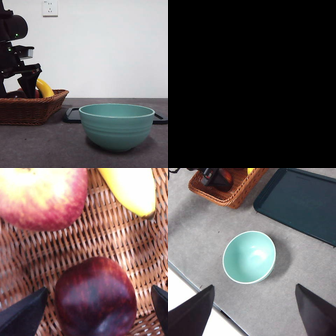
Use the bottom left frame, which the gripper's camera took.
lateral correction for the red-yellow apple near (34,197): 1.5 inches left
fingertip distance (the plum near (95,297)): 1.0 inches
